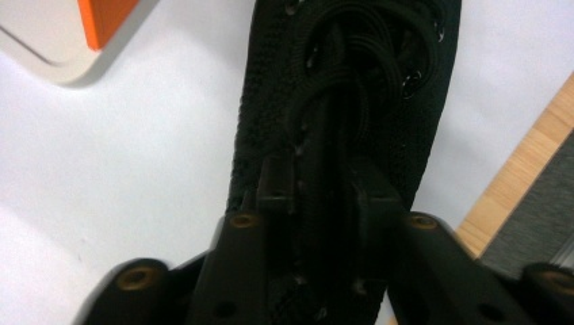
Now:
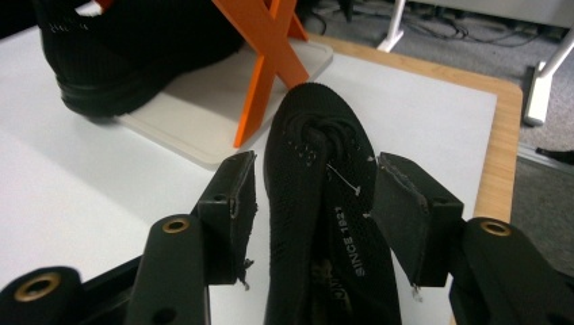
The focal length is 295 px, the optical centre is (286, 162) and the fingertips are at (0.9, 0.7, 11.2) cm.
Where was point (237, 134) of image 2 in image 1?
[84, 21]
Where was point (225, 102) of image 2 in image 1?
out of view
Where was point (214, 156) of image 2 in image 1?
[57, 65]
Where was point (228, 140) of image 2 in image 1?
[73, 32]
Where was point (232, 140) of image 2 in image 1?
[81, 32]
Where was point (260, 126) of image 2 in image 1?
[136, 6]
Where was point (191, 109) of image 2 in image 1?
out of view
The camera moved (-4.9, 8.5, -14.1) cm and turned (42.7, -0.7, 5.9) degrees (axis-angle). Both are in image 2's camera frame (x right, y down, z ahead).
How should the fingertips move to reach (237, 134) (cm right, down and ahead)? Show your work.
In image 1: (84, 21)
Lens distortion: small
Without the rotation = (84, 21) rotated by (-42.7, 0.7, -5.9) degrees = (94, 274)
Parallax in x = 94 - 237 = -143 px
Pixels from centre = 94 - 286 = -192 px
Depth = (focal length * move right - pixels from centre * move ahead) / parallax = (295 * (-4.9) - (-192) * (-14.1)) / (-143) = (-1445.5 - 2707.2) / (-143) = -4152.7 / (-143) = 29.0 cm
Right of the camera = (x - centre x) * depth / focal length = (237 - 286) * 29.0 / 295 = -4.8 cm
Down from the camera = (y - centre y) * depth / focal length = (134 - 162) * 29.0 / 295 = -2.8 cm
From the fingertips = (right, down, depth) - fingertips = (-4.8, -2.8, 29.0) - (0.9, 0.7, 11.2) = (-5.7, -3.5, 17.8) cm
If I closed now, would that point be between the fingertips? no
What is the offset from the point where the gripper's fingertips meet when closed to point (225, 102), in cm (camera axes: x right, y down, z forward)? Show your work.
In image 1: out of view, so can't triangulate
Depth: about 34.7 cm
Right of the camera = (x - centre x) * depth / focal length = (225 - 286) * 34.7 / 295 = -7.2 cm
Down from the camera = (y - centre y) * depth / focal length = (102 - 162) * 34.7 / 295 = -7.1 cm
From the fingertips = (right, down, depth) - fingertips = (-7.2, -7.1, 34.7) - (0.9, 0.7, 11.2) = (-8.1, -7.8, 23.5) cm
If I closed now, would that point be between the fingertips? no
